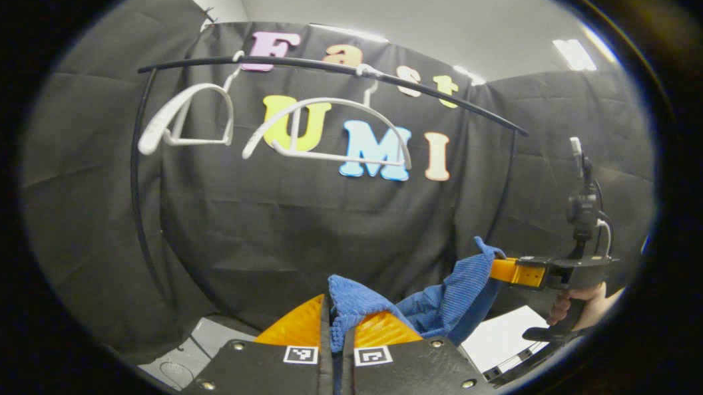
[INFO] point (451, 132) depth (from camera): 115.4 cm.
[INFO] depth of point (172, 268): 73.5 cm.
[INFO] sensor-to-point (185, 294) distance: 77.4 cm.
[INFO] closest between point (447, 122) and point (186, 292): Point (186, 292).
[INFO] real distance point (185, 294) to point (447, 122): 191.1 cm.
